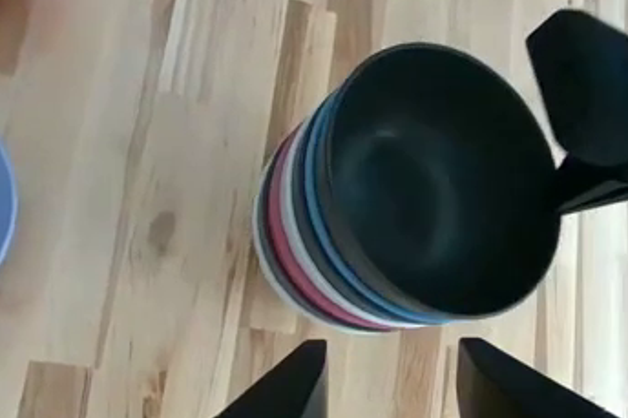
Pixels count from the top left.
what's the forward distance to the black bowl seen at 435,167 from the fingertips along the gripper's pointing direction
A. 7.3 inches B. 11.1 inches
B.
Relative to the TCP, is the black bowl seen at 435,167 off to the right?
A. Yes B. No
A.
